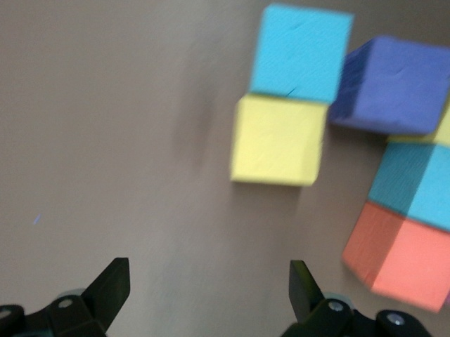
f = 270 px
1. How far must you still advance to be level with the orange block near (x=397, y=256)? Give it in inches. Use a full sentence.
The approach-axis offset between the TCP and the orange block near (x=397, y=256) is 1.7 inches.
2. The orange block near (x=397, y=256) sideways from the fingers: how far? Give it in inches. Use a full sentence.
To line the gripper up with the orange block near (x=397, y=256), it needs to move 5.6 inches to the right.
